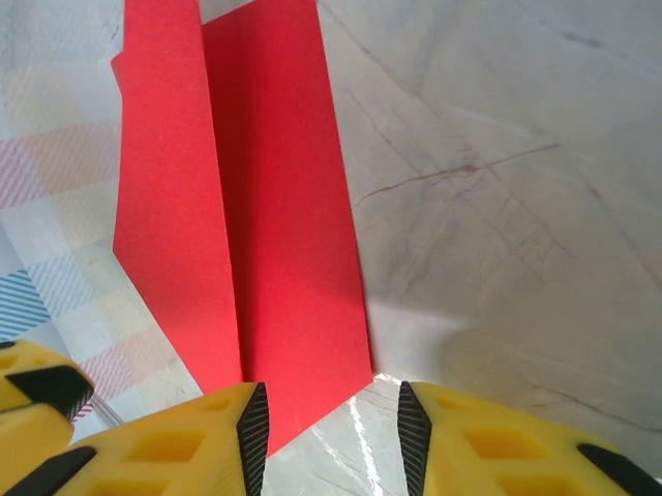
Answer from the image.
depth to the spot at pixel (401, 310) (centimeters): 9.5
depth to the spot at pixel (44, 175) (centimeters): 26.7
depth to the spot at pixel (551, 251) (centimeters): 6.6
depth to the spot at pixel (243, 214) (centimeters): 11.9
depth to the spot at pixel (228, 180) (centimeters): 11.8
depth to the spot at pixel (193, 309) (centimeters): 18.0
